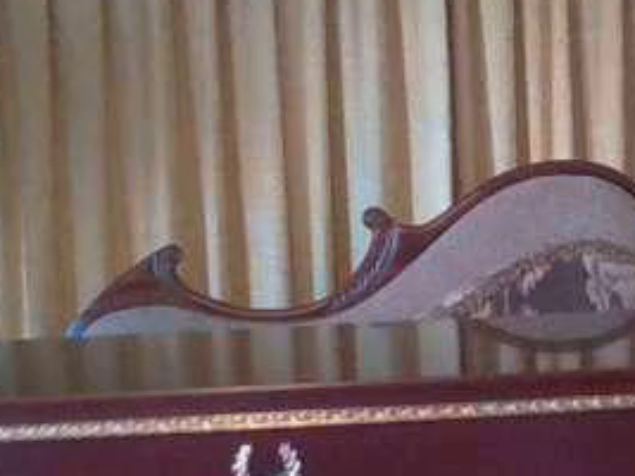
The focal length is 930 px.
From the viewpoint of this photo, the spot at 89,115 is 3.16 meters away.
A straight line from the spot at 310,367 to the spot at 324,146 would be 2.10 meters long.
In camera coordinates, the spot at 234,229 has a depth of 3.13 meters.
Between the spot at 607,296 and the spot at 174,151, the more distant from the lens is the spot at 174,151.
Measured in 3D, the distance from the spot at 89,115 to the spot at 234,229 is 0.59 meters.
In this image, the depth of the spot at 310,367 is roughly 1.03 meters.
The depth of the spot at 58,24 is 3.16 meters.
The distance from the camera to the spot at 324,146 is 3.09 meters.
